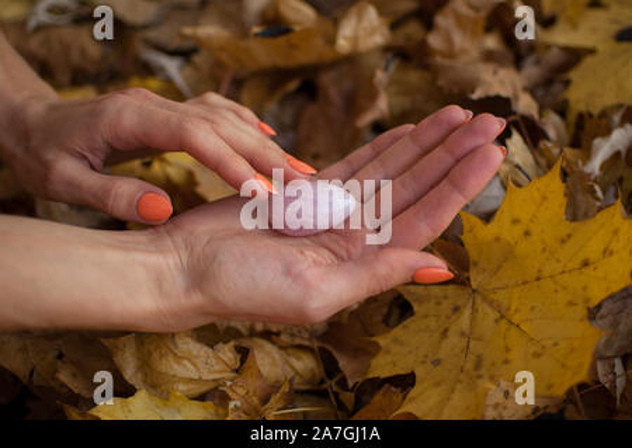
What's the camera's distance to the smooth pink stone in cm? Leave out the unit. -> 43.1
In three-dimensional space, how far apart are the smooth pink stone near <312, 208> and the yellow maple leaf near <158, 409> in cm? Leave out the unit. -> 12.2
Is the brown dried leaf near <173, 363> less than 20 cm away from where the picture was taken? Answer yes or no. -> No
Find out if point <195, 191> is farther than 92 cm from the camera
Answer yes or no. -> No
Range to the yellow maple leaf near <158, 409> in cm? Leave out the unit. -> 41.7
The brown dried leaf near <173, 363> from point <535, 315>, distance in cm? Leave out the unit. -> 17.9
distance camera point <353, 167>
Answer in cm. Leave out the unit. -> 47.0
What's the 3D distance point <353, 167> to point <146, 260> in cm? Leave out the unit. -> 12.5
